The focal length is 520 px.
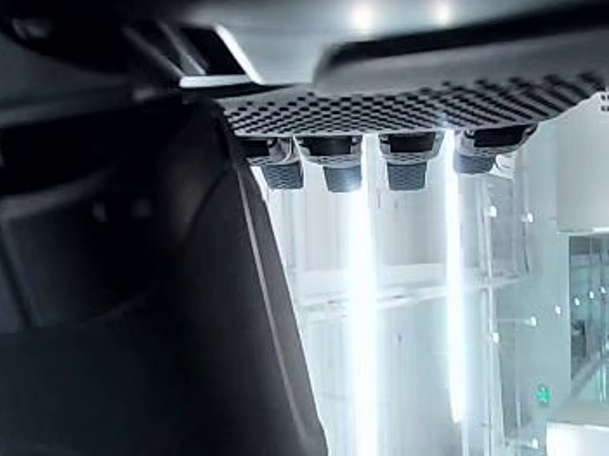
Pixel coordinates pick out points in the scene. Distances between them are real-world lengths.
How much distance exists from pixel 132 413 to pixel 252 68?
40mm

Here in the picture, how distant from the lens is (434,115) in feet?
0.292

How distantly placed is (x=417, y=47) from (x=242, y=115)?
0.113 ft

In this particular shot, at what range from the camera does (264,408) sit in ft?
0.206

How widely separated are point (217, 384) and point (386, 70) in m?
0.040

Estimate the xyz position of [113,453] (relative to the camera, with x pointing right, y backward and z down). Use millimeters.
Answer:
(-19, -53, 23)

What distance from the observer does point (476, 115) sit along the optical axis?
8.7cm

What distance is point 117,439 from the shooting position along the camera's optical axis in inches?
2.07

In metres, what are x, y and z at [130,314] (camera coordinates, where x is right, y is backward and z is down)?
(-0.016, -0.050, 0.008)

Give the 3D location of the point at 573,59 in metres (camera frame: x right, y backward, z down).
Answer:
(0.031, -0.059, -0.019)

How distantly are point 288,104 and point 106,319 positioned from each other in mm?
41

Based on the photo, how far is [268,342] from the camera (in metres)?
0.065

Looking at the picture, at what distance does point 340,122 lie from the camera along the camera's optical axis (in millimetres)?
89

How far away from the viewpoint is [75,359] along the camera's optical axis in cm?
5.0

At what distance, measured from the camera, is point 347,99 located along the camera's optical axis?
77 mm

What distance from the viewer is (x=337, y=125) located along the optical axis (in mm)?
92

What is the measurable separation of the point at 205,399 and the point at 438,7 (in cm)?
4.6
